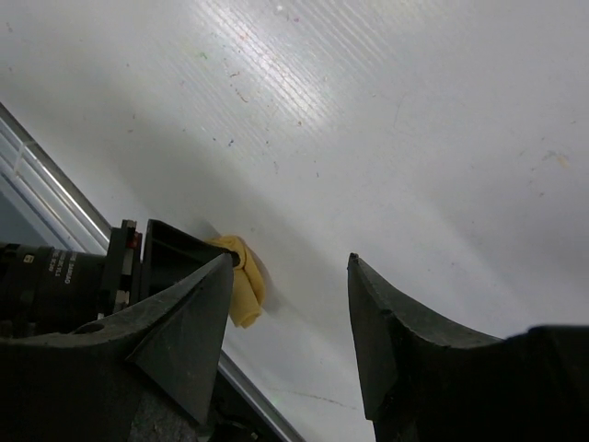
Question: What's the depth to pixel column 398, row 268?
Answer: 10.7 in

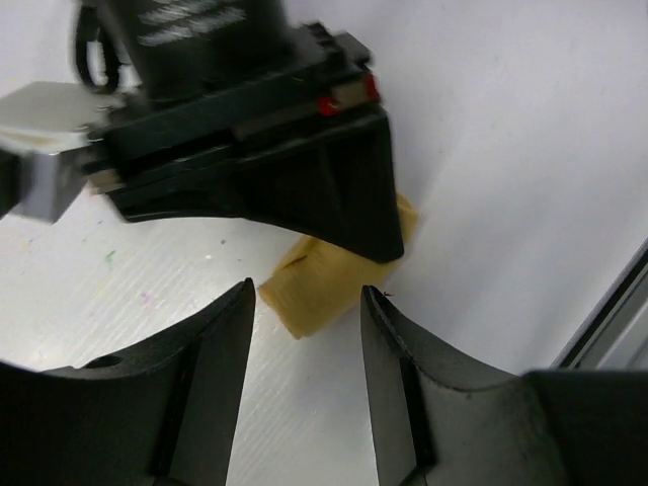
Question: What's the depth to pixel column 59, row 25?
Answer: 9.3 in

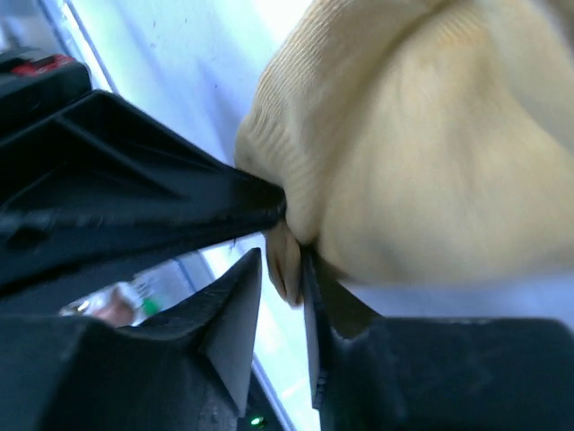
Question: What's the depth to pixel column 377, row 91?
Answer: 3.6 in

